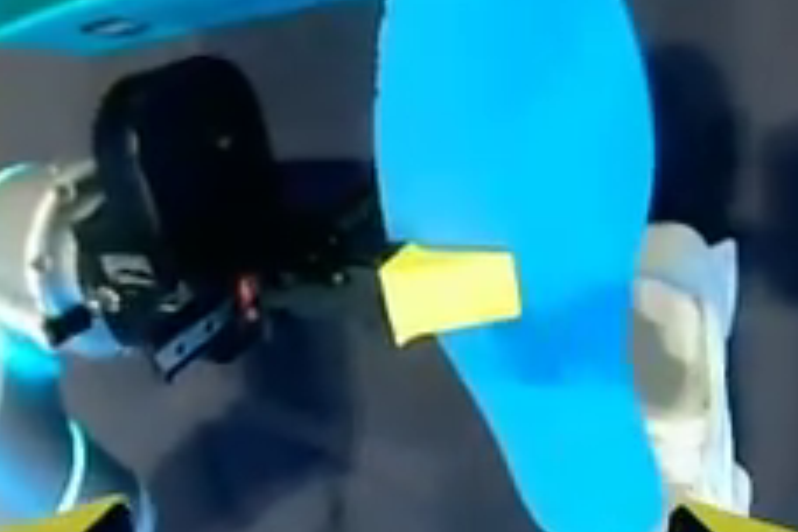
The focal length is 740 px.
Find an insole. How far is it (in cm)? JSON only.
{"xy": [523, 173], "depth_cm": 21.5}
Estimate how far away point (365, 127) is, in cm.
56.0
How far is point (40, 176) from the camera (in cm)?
32.1
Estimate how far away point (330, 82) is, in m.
0.569
